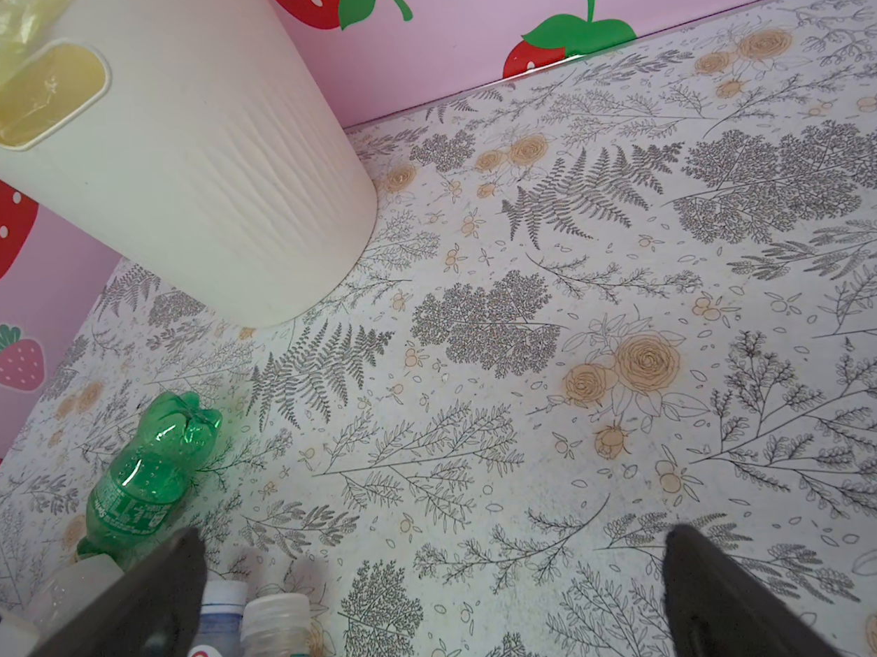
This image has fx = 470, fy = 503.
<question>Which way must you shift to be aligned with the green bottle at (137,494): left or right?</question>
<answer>left</answer>
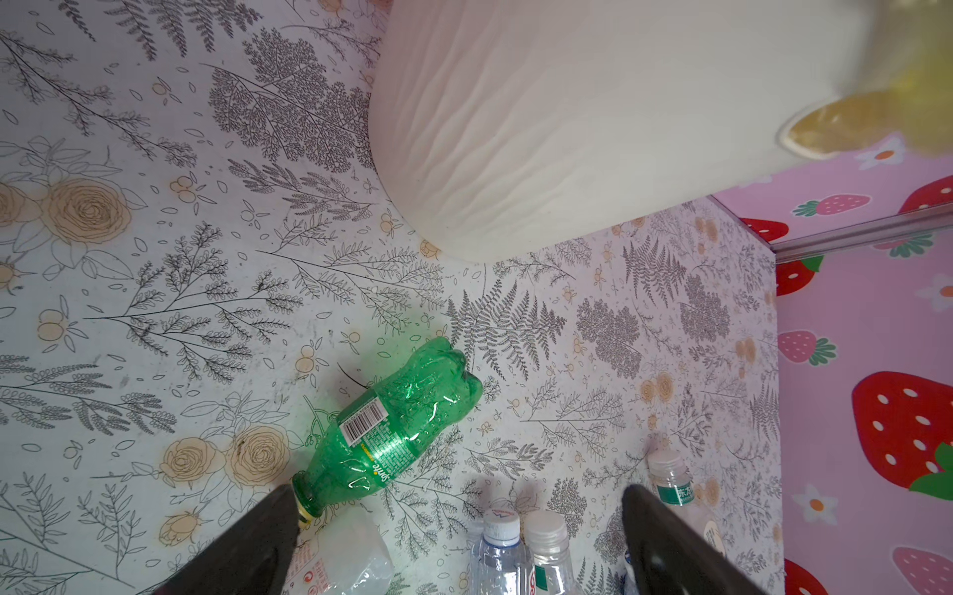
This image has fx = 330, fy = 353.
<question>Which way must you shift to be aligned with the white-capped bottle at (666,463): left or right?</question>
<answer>right</answer>
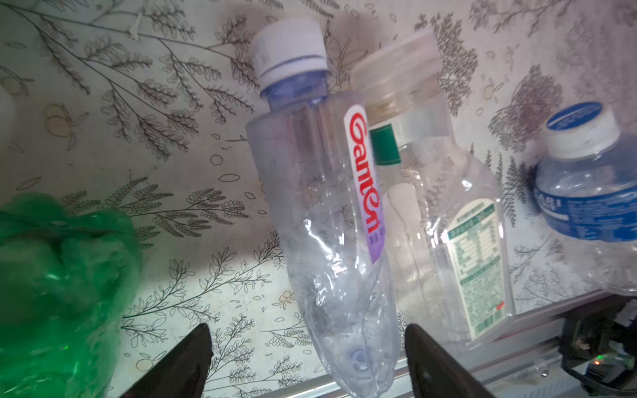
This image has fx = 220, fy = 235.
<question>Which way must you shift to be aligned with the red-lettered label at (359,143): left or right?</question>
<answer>right</answer>
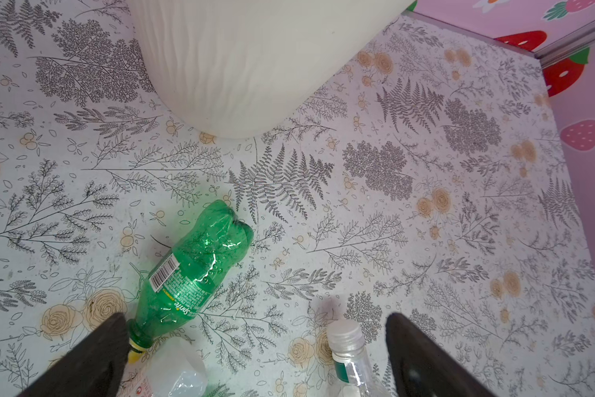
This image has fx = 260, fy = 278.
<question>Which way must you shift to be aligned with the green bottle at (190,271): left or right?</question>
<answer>left</answer>
